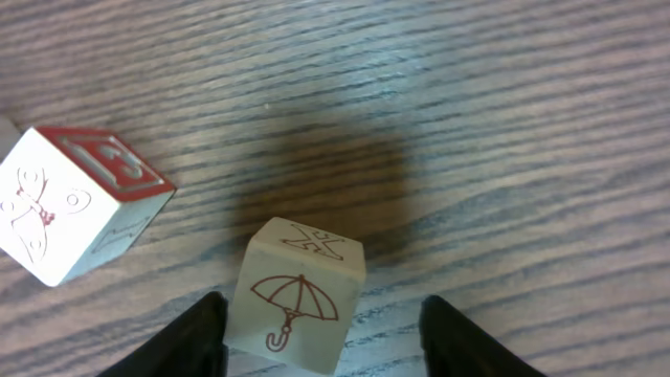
[request] Am I, at my fingertips, closer than 5 cm to the butterfly block at x=85, y=194? Yes or no?
[reply] no
